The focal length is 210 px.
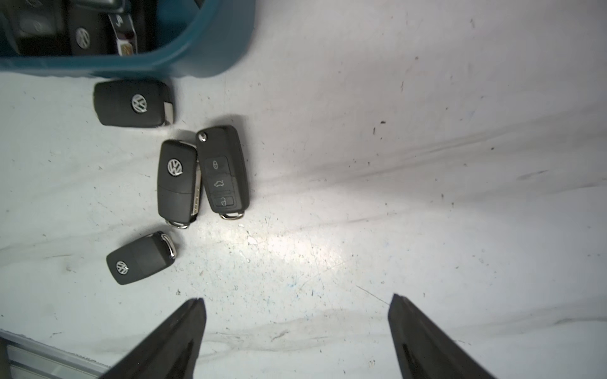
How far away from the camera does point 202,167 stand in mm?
163

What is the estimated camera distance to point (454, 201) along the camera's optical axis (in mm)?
154

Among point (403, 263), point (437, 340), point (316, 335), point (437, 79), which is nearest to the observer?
point (437, 340)

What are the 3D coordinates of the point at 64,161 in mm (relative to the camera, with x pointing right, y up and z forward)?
(-224, 25, 203)

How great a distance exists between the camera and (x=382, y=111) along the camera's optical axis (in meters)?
0.152

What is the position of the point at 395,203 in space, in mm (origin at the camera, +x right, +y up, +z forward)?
(74, -10, 161)

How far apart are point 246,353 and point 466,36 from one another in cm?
29.7

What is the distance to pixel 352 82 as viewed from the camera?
0.152 metres

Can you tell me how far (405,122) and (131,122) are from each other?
0.210 metres

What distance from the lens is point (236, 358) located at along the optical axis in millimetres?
209

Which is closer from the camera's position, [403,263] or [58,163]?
[403,263]

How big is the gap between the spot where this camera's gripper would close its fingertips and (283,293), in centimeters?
10.2

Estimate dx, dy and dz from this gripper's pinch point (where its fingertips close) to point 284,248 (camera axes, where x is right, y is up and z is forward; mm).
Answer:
(-12, 3, 87)

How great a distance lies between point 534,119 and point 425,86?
7.1 cm

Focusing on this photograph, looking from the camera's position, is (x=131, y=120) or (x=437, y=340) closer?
(x=437, y=340)

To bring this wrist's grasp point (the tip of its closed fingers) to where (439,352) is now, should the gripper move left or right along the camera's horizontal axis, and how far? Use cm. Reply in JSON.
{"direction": "right", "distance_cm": 4.4}

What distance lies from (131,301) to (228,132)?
0.199m

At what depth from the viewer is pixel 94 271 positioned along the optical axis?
0.220 meters

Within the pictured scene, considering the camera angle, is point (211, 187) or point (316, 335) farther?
point (316, 335)

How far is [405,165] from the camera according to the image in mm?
156

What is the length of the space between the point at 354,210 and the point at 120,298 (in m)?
0.252

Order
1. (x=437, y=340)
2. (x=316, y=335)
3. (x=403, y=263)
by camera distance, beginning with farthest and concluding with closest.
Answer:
(x=316, y=335), (x=403, y=263), (x=437, y=340)

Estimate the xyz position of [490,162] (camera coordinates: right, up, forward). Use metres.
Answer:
(0.134, 0.017, 0.147)

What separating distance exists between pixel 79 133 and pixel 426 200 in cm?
30.4

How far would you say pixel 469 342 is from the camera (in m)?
0.170

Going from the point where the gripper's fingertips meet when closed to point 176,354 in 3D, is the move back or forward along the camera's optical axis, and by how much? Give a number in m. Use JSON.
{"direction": "back", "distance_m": 0.019}

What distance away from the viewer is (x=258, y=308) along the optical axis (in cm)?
19.6
